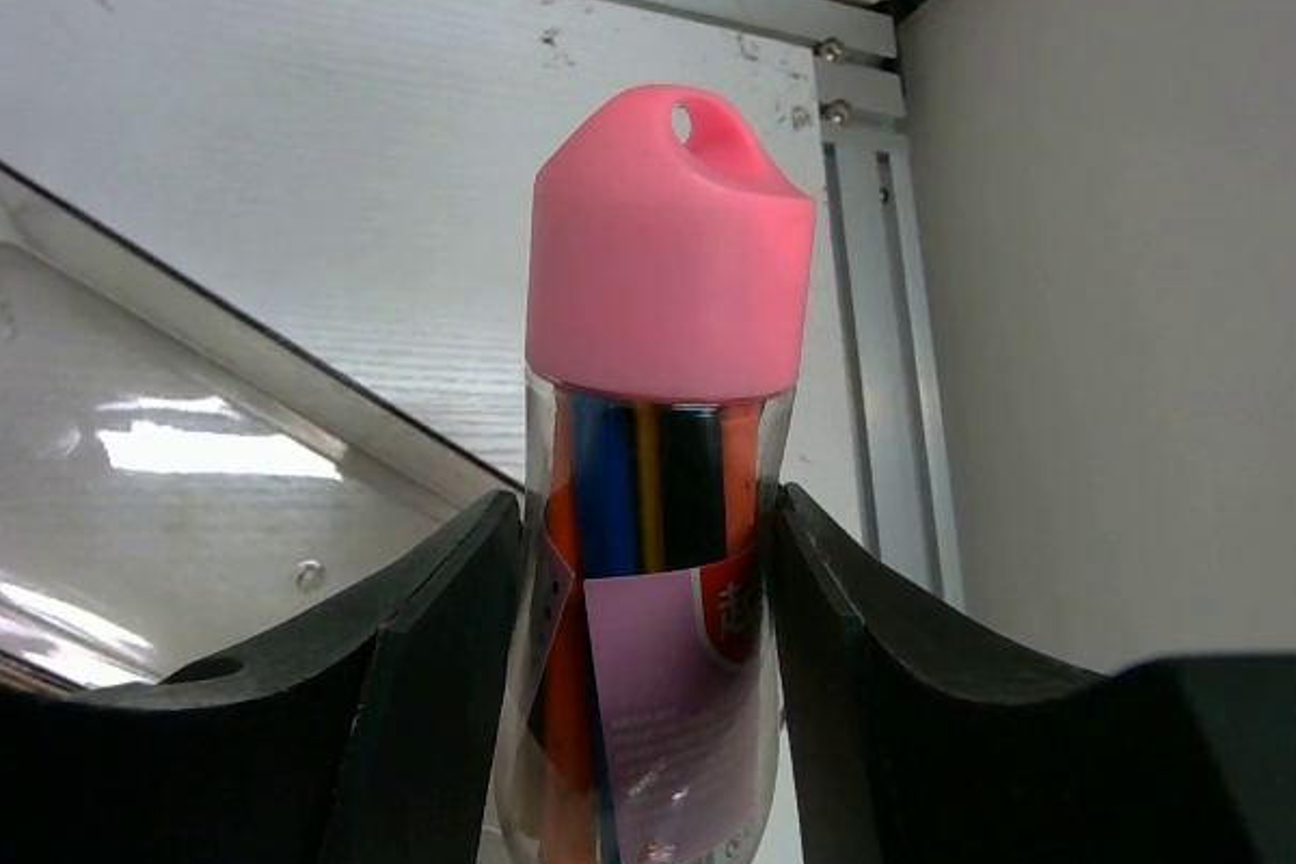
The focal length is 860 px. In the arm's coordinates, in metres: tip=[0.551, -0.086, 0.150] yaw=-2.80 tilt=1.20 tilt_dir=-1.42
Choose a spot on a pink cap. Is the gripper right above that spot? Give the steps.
Pink cap: at (668, 273)
Spot straight below the gripper: (646, 507)
Offset right in the picture: about -0.016 m, after correcting for the viewing angle (in raw pixels, the point is right of the landing spot)
Offset up in the picture: about 0.024 m
Picture right, in the arm's axes = (cos(yaw), sin(yaw)) = (cos(-2.80), sin(-2.80)) = (-0.942, -0.335)
Picture up, in the arm's axes = (-sin(yaw), cos(yaw)) = (0.335, -0.942)
Move = offset right * picture right + offset up * picture up = -0.016 * (-0.942, -0.335) + 0.024 * (0.335, -0.942) = (0.023, -0.017) m
New position = tip + move = (0.551, -0.086) + (0.023, -0.017) = (0.574, -0.103) m
Length of the move = sqrt(0.023^2 + (-0.017)^2) = 0.029 m
Lined up (within 0.02 m)? 0.029 >= 0.02, so no
